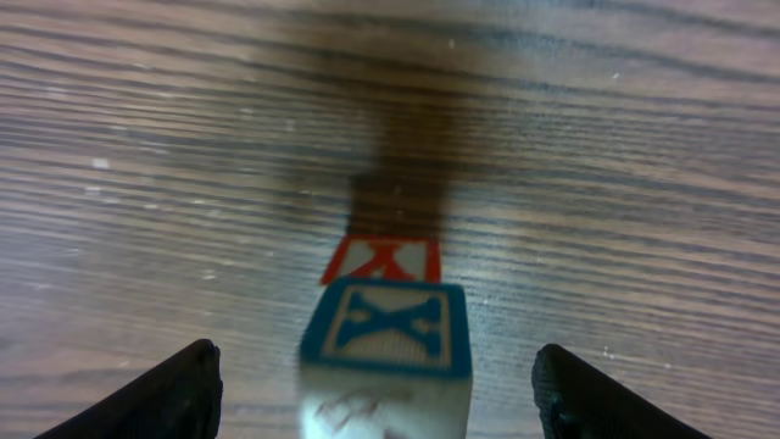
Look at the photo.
What's the fingertip-to-target distance if the target is the pale hammer-printed wooden cube at (x=385, y=351) in centimeters?
2.7 cm
